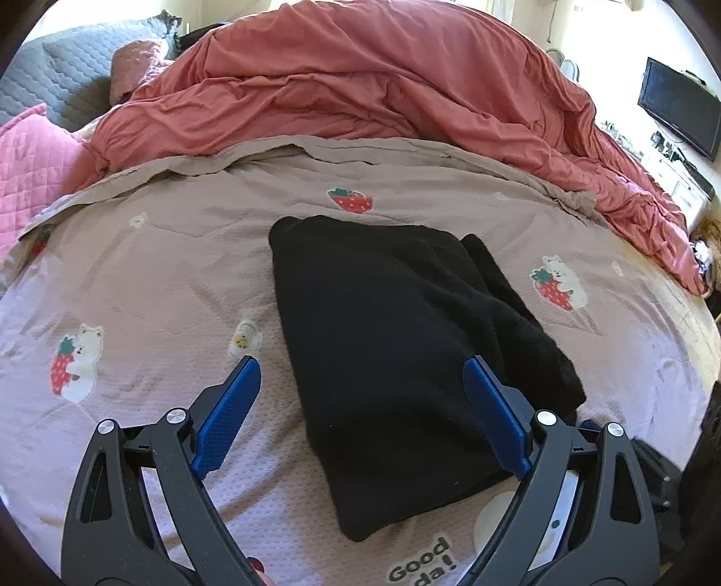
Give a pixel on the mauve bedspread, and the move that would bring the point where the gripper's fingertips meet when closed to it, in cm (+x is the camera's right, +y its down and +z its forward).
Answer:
[158,280], offset (-21.4, -4.3, 10.9)

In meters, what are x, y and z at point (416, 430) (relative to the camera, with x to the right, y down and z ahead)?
(0.029, 0.074, 0.128)

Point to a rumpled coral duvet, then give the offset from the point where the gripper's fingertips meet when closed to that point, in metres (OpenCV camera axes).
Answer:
(361, 86), offset (0.003, -0.413, 0.292)

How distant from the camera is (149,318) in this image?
0.211m

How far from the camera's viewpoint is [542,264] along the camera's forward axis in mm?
315

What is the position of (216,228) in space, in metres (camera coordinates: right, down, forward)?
(-0.171, -0.071, 0.295)

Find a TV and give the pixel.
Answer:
(681,108)

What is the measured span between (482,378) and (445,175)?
40.4 cm

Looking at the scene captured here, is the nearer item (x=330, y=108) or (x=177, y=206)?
(x=177, y=206)

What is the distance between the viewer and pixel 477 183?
0.425 m

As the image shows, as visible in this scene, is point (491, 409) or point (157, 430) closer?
point (157, 430)

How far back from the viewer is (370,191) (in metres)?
0.372

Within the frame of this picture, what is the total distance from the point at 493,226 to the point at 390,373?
307 millimetres

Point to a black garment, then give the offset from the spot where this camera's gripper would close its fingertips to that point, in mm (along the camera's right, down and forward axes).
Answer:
[397, 343], offset (22, -3, 25)

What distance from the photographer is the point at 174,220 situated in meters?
0.301

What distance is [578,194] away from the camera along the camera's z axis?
0.449 meters

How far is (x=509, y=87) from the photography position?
439 mm

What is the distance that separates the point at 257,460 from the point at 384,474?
87 millimetres

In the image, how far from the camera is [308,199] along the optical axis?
0.339 meters

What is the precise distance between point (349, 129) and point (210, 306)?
429 millimetres

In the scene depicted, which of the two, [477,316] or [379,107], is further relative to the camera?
[379,107]
